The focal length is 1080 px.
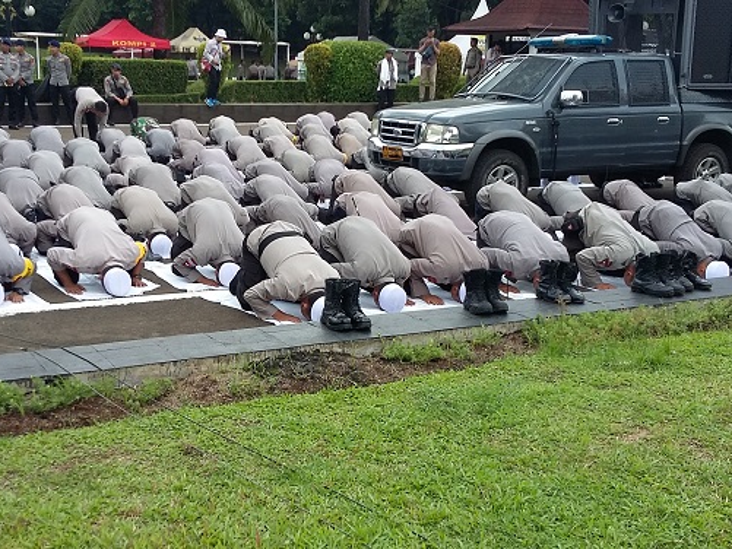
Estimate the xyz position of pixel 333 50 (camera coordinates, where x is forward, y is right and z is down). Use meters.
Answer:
(28.53, -0.86, -5.95)

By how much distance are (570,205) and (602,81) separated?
3.31m

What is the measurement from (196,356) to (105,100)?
15.0 metres

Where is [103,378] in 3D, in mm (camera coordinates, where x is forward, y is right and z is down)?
(6321, -1557, 619)

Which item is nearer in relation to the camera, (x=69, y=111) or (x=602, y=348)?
(x=602, y=348)

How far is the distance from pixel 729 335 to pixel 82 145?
947 cm

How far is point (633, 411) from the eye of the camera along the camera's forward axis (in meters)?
6.05

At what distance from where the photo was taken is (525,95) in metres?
14.1

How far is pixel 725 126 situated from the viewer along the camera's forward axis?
15.4 meters

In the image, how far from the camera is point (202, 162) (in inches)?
566

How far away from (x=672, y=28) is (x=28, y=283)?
34.9ft

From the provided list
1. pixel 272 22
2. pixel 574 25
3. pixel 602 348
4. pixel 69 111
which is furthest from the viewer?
pixel 272 22

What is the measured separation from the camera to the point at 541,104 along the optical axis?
1389 cm

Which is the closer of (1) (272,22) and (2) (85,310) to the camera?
(2) (85,310)

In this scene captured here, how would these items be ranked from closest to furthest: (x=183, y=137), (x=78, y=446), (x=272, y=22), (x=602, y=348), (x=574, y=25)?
(x=78, y=446) → (x=602, y=348) → (x=183, y=137) → (x=574, y=25) → (x=272, y=22)

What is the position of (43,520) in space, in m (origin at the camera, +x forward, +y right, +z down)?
(4.37, -1.32, 1.01)

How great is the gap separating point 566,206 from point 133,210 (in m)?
4.67

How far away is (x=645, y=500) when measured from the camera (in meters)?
4.85

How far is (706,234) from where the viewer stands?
10.8m

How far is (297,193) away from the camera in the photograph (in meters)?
12.9

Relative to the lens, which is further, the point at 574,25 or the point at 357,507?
the point at 574,25

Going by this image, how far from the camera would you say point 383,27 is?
6275cm

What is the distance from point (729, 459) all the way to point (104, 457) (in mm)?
3063
